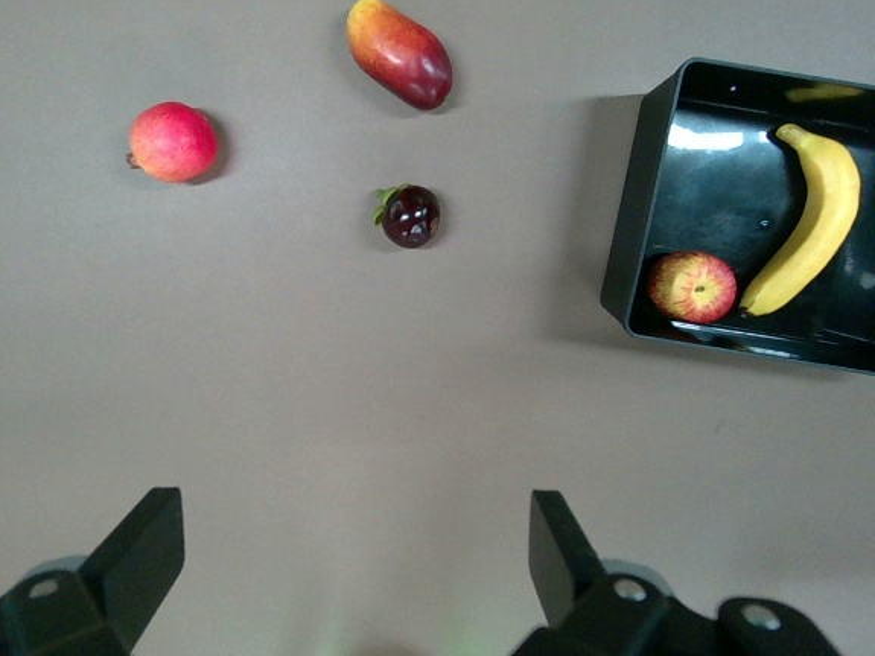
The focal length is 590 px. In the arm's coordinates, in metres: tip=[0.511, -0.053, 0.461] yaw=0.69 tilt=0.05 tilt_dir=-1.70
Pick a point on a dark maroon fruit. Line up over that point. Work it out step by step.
Dark maroon fruit: at (407, 215)
Where the gripper would land: (398, 303)
Gap right in the image ≈ 0.011 m
Gap up in the image ≈ 0.092 m
Image right, in the arm's axes = (cos(yaw), sin(yaw)) = (cos(0.69), sin(0.69)) = (0.771, 0.637)
Image up, in the arm's axes = (-sin(yaw), cos(yaw)) = (-0.637, 0.771)
Move = gap right × image right + gap up × image up = 0.011 × (0.771, 0.637) + 0.092 × (-0.637, 0.771) = (-0.050, 0.078) m
Goal = tip + move = (0.511, -0.053) + (-0.050, 0.078) = (0.461, 0.025) m
Length of the move = √((-0.050)² + 0.078²) = 0.093 m
Lined up before the move (within 0.02 m)? 0.093 ≥ 0.02, so no
